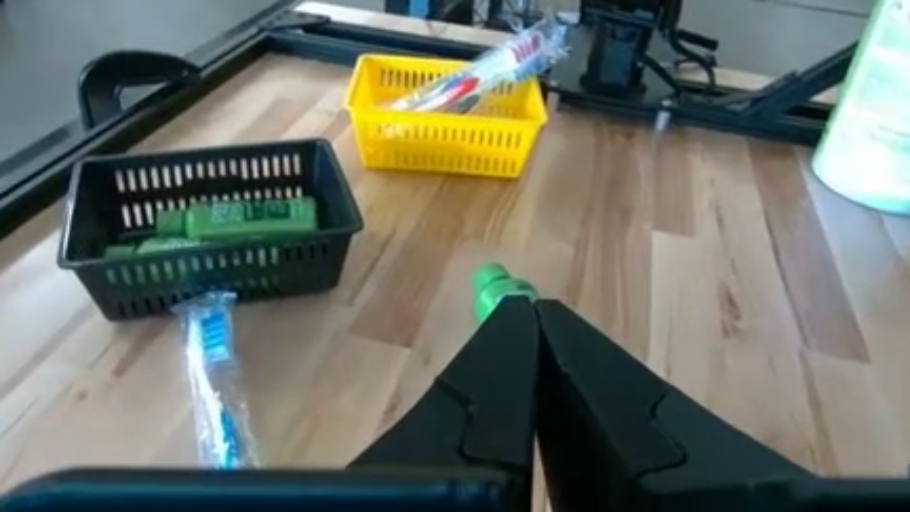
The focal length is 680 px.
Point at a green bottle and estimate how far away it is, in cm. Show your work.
Pixel: (226, 220)
Endpoints: (156, 226), (314, 215)
Size in the image = sqrt((314 - 156)^2 + (226 - 215)^2) = 158 px
Real size: about 9.6 cm
Depth = focal length * real size / size in the image = 680 * 9.6 / 158 = 41.3 cm
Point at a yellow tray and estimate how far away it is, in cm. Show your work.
Pixel: (428, 142)
Endpoints: (347, 109), (543, 124)
Size in the image = sqrt((543 - 347)^2 + (124 - 109)^2) = 197 px
Real size: about 14.7 cm
Depth = focal length * real size / size in the image = 680 * 14.7 / 197 = 50.7 cm
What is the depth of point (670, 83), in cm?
67.0
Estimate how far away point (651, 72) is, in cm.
68.9
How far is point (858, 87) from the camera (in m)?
0.55
